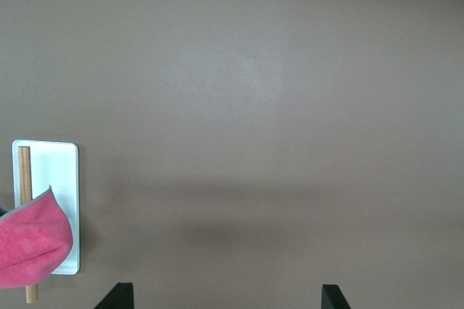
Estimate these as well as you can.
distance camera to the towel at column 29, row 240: 442 millimetres
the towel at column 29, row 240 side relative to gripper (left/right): left
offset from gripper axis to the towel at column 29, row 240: left: 299 millimetres and down: 61 millimetres
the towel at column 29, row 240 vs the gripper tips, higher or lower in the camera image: higher
